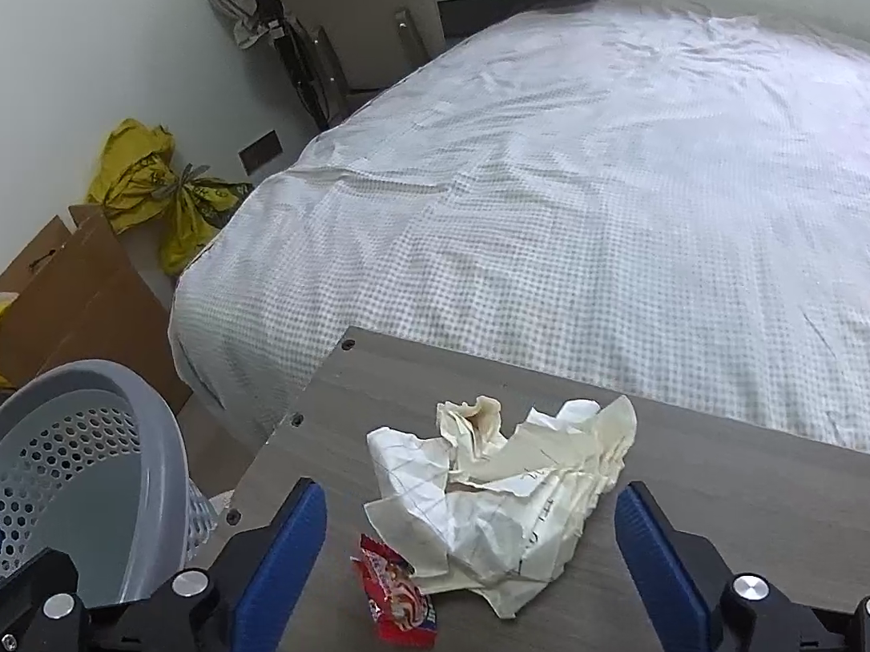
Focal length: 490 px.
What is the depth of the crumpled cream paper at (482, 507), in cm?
14.6
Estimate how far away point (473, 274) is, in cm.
40.4
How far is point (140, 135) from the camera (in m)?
0.96
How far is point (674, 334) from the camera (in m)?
0.33
